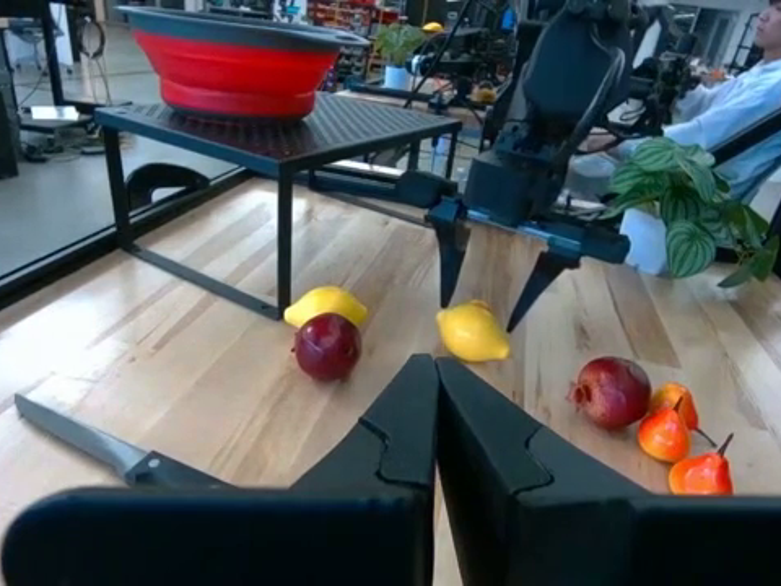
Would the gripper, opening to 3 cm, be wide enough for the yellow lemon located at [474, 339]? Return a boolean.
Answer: false
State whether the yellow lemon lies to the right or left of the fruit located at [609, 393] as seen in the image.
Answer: left
